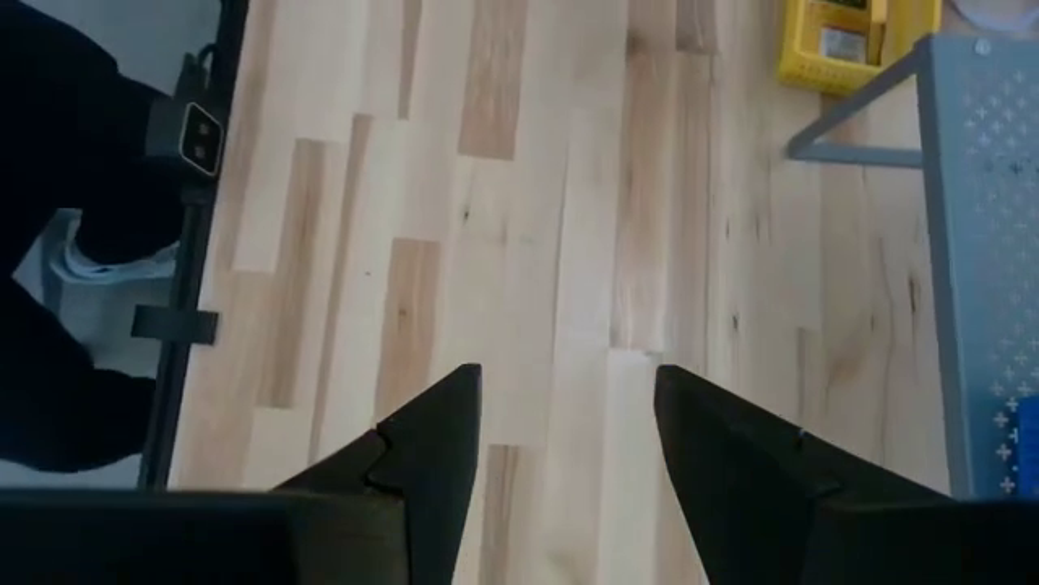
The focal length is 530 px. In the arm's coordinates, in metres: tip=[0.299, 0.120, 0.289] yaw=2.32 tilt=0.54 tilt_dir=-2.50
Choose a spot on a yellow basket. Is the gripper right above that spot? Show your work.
Yellow basket: pixel (835, 75)
Going straight down, the gripper lands at: (511, 386)
Gap right in the picture ≈ 0.263 m
Gap up in the picture ≈ 0.251 m
Picture right, in the arm's axes = (cos(yaw), sin(yaw)) = (cos(2.32), sin(2.32)) = (-0.681, 0.732)
Picture up, in the arm's axes = (-sin(yaw), cos(yaw)) = (-0.732, -0.681)
Move = gap right * picture right + gap up * picture up = 0.263 * (-0.681, 0.732) + 0.251 * (-0.732, -0.681) = (-0.363, 0.022) m
New position = tip + move = (0.299, 0.120) + (-0.363, 0.022) = (-0.064, 0.142) m
Length of the move = sqrt((-0.363)^2 + 0.022^2) = 0.364 m
Lined up (within 0.02 m)? 0.364 >= 0.02, so no
